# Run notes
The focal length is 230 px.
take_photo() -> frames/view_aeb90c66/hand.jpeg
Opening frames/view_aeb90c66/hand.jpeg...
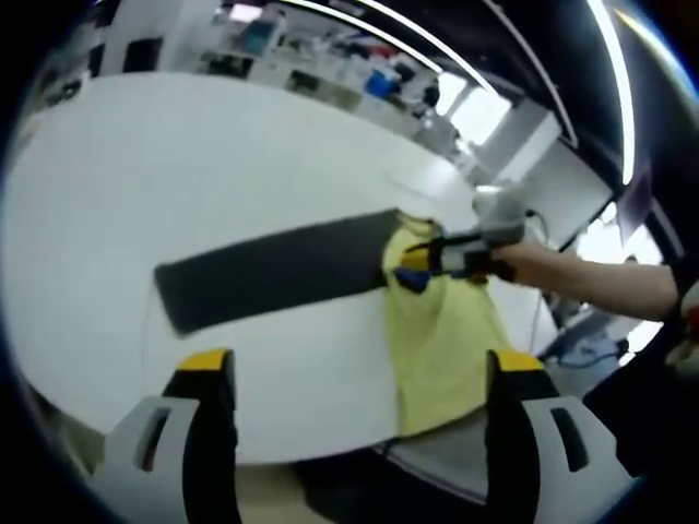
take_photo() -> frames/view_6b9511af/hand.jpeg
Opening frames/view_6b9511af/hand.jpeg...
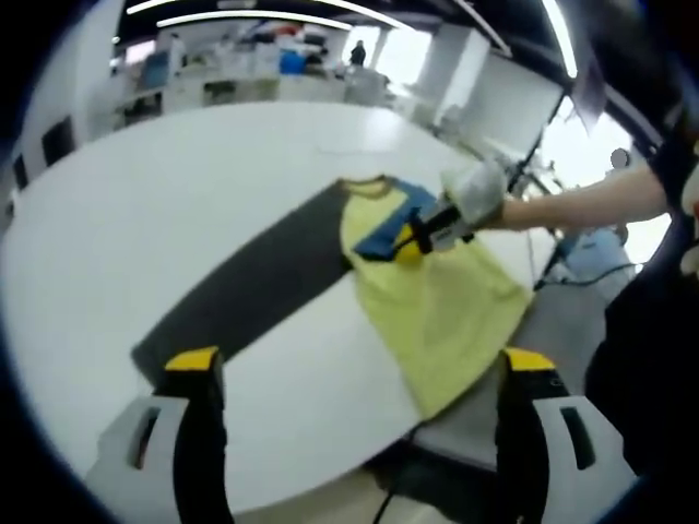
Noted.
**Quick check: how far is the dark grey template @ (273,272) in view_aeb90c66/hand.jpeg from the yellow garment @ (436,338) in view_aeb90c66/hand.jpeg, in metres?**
Looks like 0.257 m.

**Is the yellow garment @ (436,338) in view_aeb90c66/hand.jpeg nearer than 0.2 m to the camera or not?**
No

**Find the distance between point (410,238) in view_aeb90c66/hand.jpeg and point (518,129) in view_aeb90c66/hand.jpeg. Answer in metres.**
They're about 4.658 m apart.

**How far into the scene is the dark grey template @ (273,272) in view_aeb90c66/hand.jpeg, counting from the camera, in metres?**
0.276 m, roughly.

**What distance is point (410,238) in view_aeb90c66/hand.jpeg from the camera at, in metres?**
Estimated at 0.480 m.

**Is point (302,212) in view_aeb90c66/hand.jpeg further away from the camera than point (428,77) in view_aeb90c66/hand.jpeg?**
No

